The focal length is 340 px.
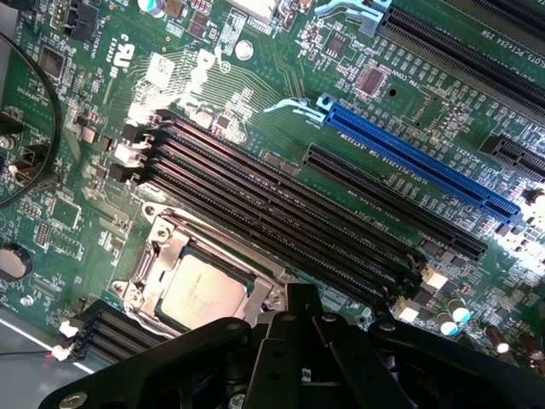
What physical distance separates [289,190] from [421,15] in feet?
0.293

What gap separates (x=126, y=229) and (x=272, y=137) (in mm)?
97

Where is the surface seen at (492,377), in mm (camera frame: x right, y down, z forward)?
(53, 41, 80)

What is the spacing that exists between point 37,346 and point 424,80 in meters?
0.266

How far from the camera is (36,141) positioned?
17.9 centimetres

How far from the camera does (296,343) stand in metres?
0.094

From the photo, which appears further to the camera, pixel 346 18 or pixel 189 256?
pixel 189 256

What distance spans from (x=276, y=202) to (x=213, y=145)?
0.040 m

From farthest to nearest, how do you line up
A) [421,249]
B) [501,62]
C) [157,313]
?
[157,313] > [421,249] > [501,62]

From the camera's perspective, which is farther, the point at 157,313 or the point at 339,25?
the point at 157,313

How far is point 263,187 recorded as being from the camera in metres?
0.164

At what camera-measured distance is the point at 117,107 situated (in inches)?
6.51

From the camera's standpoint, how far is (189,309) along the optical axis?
18.5 cm

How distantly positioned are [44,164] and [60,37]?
0.062 meters

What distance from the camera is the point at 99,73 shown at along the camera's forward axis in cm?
16.2

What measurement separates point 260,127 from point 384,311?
106 millimetres

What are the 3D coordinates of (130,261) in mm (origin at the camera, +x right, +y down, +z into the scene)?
(-81, 30, 191)

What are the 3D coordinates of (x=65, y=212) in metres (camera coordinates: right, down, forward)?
(-0.118, 0.002, 0.189)

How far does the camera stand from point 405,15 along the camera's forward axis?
4.85 inches

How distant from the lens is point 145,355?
0.088m

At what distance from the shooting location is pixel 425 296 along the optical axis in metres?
0.147

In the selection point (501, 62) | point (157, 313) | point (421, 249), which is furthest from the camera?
point (157, 313)
